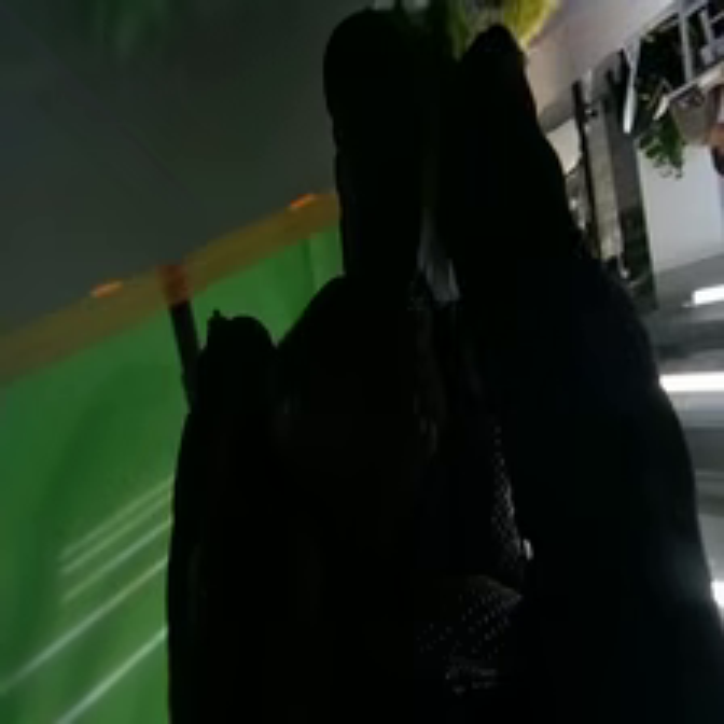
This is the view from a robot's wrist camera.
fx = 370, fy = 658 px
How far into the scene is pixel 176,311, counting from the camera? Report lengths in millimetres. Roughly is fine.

Approximately 400 mm.

